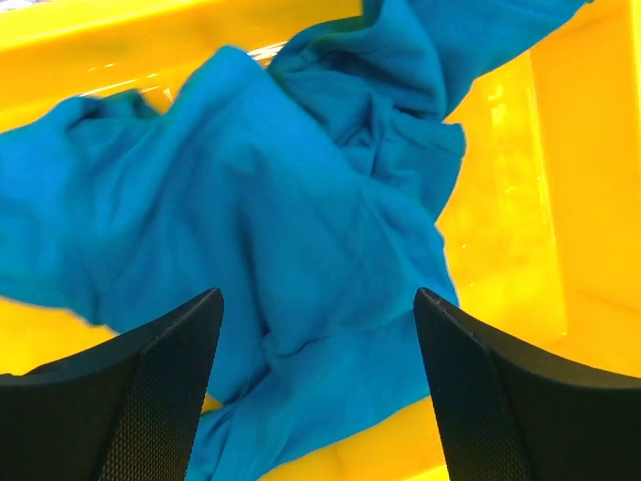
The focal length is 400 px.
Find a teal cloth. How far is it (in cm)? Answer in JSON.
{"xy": [290, 187], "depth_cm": 15.1}
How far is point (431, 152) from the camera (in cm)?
18.7
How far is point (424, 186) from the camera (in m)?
0.198
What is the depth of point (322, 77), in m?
0.166
